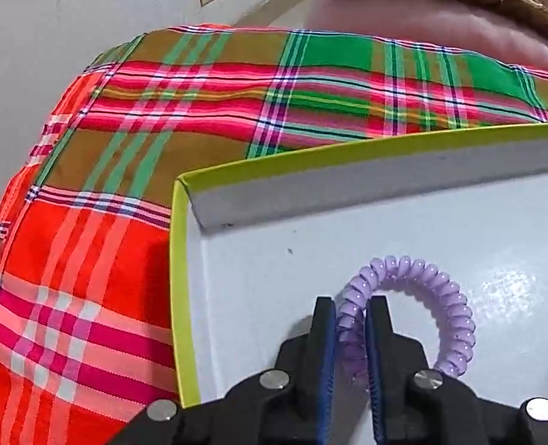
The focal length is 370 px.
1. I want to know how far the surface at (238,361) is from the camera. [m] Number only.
0.125
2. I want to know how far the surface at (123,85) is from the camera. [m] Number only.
0.218
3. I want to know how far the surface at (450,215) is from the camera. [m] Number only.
0.148
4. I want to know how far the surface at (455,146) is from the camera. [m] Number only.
0.138
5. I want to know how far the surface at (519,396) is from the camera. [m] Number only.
0.102
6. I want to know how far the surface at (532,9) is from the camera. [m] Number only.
0.259
